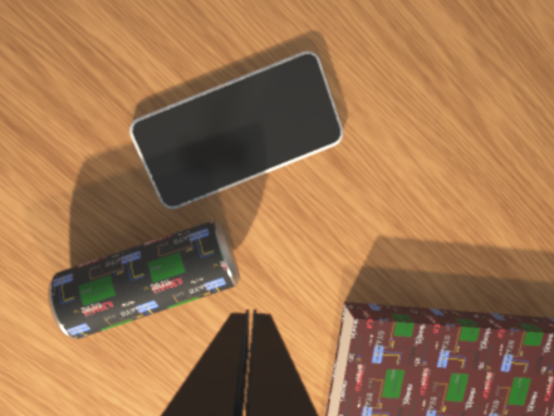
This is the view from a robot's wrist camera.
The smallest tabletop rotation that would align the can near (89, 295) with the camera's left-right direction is 17 deg.
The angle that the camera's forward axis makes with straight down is 13 deg.
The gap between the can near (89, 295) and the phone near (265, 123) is 1.9 cm.
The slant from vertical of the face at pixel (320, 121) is 90 deg.
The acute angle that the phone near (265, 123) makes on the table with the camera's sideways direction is 21 deg.
